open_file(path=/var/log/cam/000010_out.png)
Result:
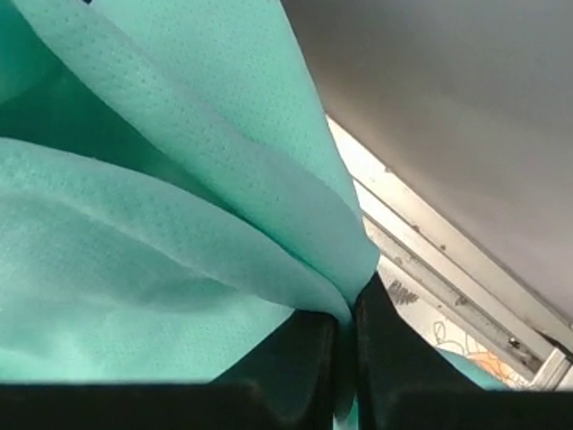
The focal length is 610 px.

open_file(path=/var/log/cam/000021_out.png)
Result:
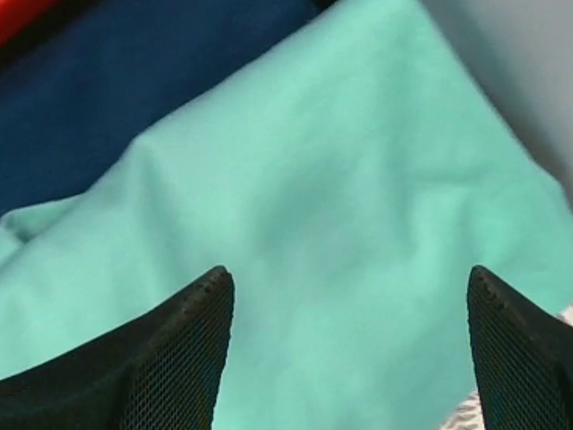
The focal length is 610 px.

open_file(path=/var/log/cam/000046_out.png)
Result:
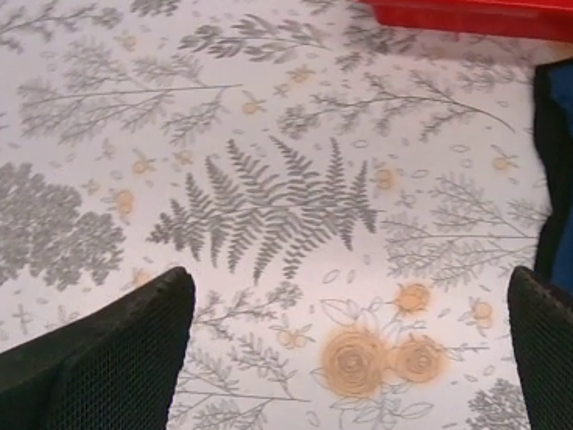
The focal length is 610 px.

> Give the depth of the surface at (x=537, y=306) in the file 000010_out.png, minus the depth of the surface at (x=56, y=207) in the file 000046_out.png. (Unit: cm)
-14.8
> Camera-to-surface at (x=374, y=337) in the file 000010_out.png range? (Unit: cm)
9.7
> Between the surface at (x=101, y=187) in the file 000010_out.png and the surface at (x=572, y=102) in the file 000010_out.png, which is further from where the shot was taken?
surface at (x=572, y=102) in the file 000010_out.png
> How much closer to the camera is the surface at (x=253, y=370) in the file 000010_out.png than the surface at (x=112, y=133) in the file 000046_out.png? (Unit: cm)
36.6
